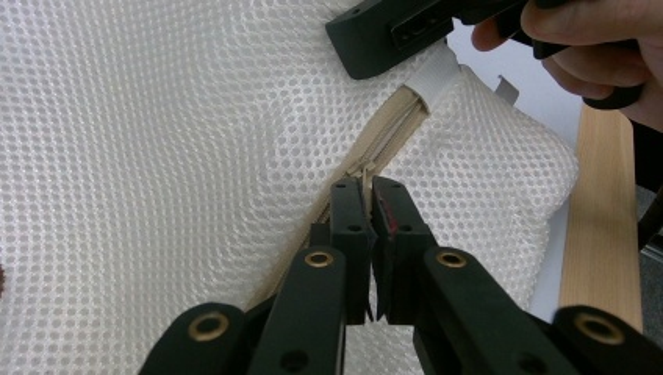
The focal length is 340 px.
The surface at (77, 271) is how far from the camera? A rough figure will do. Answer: About 14cm.
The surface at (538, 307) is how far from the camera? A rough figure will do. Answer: About 20cm.
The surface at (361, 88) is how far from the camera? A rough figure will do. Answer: About 14cm.
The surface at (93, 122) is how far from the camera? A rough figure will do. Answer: About 15cm.
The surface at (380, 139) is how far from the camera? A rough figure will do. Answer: About 14cm.
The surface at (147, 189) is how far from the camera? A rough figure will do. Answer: About 15cm.
